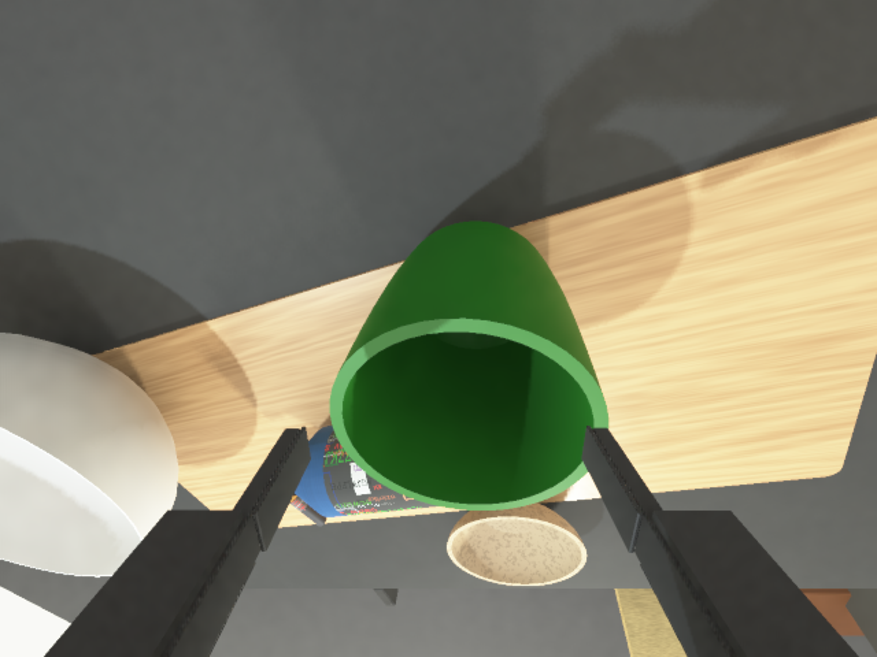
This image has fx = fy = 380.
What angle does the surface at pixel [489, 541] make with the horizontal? 40°.
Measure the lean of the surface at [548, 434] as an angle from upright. 1°.
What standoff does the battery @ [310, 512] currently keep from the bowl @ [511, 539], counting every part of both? 5 inches.
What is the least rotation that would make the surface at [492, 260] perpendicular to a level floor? 2°.
